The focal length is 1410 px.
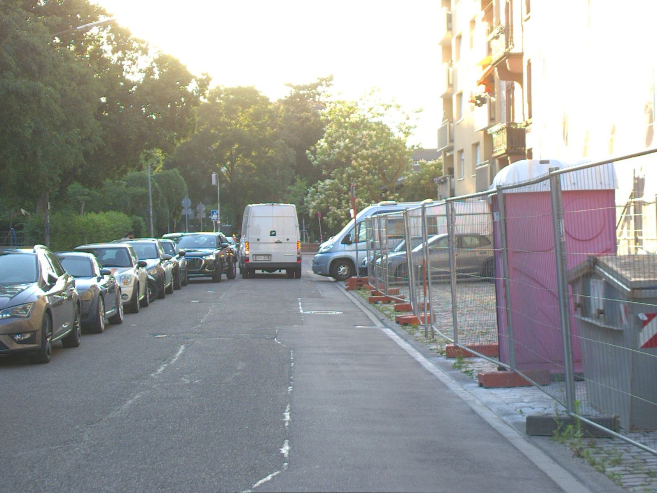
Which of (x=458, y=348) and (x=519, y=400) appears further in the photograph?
(x=458, y=348)

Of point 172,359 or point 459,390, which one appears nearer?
point 459,390

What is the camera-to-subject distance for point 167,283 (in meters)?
32.5

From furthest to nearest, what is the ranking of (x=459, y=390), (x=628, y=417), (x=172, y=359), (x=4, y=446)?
(x=172, y=359)
(x=459, y=390)
(x=628, y=417)
(x=4, y=446)

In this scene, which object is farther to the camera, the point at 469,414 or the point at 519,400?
the point at 519,400

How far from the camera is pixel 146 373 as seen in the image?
15540 mm

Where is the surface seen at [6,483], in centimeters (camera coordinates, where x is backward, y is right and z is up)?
(-859, -197, -144)

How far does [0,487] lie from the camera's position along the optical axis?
333 inches

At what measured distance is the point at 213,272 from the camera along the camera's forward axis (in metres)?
44.1

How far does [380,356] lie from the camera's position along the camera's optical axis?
1841cm

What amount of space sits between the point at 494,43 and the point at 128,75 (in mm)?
15355

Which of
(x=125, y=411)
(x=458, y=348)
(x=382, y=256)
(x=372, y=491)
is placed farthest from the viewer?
(x=382, y=256)

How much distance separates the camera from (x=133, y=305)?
25.2 metres

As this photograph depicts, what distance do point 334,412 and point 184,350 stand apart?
6.86 m

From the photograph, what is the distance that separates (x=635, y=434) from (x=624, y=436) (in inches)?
25.9

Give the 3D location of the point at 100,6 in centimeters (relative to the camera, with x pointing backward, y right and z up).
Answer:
(-5395, -875, 916)

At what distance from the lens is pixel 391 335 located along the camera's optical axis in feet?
73.1

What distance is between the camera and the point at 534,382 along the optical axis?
13966 millimetres

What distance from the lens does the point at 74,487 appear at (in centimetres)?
843

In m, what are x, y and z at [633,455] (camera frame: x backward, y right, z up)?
(-9.76, 2.11, -1.43)

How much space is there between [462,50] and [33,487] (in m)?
67.2

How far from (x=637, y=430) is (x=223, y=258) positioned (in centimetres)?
3401

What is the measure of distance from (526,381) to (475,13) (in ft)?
176
